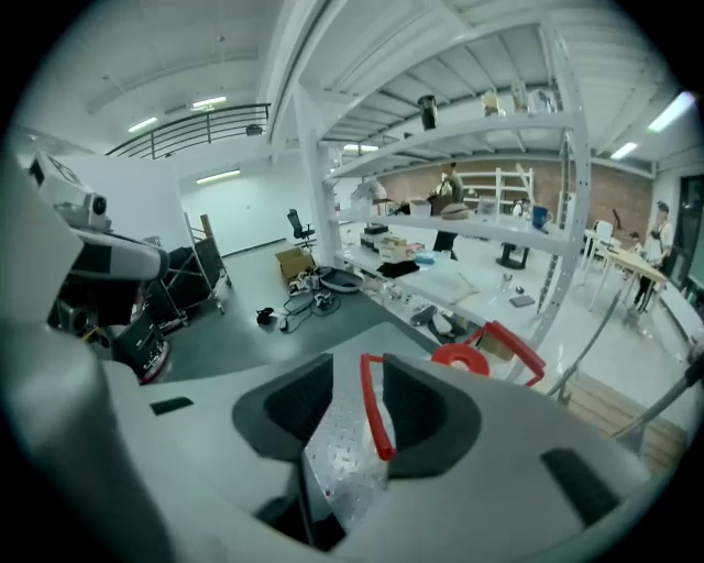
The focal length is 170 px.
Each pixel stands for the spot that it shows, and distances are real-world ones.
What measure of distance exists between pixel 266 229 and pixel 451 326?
5536mm

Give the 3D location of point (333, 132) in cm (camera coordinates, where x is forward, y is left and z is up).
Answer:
(129.1, 19.4, 137.8)

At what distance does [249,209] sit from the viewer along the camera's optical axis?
14.574ft

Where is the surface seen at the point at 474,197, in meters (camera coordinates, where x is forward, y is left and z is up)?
(4.431, -3.939, 2.583)

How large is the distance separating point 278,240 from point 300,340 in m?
4.88

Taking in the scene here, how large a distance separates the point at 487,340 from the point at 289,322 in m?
1.52

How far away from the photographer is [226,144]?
270.5 centimetres

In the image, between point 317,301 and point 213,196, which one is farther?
point 213,196

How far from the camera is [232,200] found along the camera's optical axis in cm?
411.0

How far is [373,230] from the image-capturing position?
5.836ft

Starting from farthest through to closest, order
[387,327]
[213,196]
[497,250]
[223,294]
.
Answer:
[213,196]
[497,250]
[223,294]
[387,327]

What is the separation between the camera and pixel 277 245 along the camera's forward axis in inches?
178.17

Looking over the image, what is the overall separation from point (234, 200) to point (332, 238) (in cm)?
439.6

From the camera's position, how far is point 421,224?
0.84m

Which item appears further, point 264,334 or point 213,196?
point 213,196

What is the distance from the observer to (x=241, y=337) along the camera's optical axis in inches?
48.27

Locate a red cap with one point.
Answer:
(460,359)

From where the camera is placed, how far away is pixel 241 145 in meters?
2.92
